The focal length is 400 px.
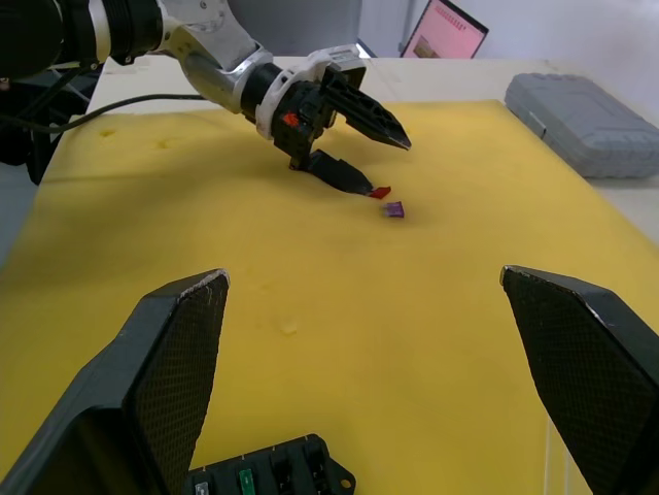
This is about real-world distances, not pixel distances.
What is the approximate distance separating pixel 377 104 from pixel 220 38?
143mm

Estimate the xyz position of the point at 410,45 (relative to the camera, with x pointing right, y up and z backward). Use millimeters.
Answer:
(234, 591, -1205)

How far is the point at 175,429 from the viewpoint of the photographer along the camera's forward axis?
6.9 centimetres

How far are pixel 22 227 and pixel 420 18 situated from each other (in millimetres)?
1170

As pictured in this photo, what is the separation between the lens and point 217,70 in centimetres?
34.7

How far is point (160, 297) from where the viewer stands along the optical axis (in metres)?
0.07

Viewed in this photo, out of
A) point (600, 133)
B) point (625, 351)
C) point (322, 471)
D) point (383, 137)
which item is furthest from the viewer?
point (600, 133)

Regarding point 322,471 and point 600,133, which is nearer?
point 322,471

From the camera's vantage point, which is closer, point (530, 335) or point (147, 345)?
point (147, 345)

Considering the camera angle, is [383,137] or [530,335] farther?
[383,137]

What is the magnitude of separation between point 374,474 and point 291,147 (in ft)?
0.86

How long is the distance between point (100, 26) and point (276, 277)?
0.693 ft

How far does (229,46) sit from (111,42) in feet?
0.31

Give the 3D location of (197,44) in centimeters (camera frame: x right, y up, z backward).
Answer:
(-11.1, 16.4, -33.1)

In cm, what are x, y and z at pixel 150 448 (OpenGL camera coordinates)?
(-2.7, -3.1, -6.1)

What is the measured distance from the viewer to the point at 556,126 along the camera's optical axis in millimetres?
493

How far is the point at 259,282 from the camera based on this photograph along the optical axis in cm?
28.0

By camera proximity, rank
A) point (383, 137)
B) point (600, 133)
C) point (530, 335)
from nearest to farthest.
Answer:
1. point (530, 335)
2. point (383, 137)
3. point (600, 133)

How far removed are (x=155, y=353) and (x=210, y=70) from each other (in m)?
0.34

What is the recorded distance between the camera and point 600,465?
6.9cm

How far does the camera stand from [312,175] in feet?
1.25

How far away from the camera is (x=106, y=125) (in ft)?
1.35

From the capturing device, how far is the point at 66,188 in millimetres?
337
